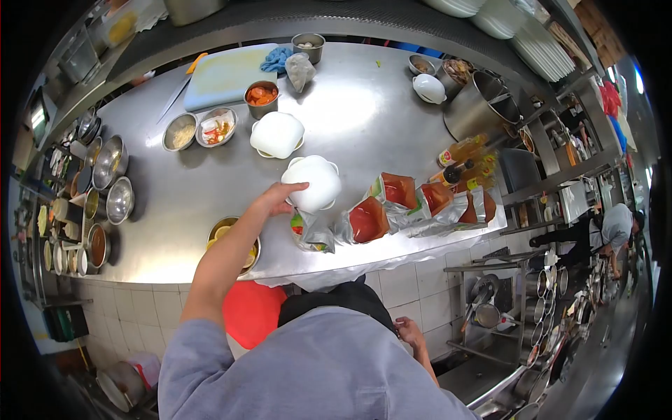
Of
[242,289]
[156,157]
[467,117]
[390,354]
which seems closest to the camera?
[390,354]

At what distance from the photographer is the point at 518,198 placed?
79.9 cm

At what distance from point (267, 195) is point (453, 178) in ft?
1.78

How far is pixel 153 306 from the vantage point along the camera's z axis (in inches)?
41.66

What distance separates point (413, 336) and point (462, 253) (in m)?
1.37

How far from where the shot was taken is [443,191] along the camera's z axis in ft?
1.57

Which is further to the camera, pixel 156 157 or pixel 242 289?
pixel 242 289

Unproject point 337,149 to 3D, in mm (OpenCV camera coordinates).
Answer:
(-5, -203, 690)

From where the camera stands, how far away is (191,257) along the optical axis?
525 millimetres

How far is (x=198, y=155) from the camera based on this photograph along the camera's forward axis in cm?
60.0

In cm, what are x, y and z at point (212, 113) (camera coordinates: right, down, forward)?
(-40.7, -31.6, 55.8)

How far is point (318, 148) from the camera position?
0.69 m

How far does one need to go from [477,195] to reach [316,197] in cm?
45.5

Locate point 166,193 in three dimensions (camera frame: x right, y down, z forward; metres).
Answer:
(-0.575, -0.059, 0.547)

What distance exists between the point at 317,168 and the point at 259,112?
0.999 ft

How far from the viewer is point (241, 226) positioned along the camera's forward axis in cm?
41.2

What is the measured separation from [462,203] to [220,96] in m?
0.86

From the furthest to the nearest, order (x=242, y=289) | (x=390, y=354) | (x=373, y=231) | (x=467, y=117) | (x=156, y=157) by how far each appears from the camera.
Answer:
(x=242, y=289) > (x=467, y=117) > (x=156, y=157) > (x=373, y=231) > (x=390, y=354)

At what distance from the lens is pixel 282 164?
0.62 meters

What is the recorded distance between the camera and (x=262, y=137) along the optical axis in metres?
0.59

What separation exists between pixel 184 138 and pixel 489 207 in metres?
1.01

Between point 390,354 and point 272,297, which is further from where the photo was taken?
point 272,297

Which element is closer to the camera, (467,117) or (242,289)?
(467,117)
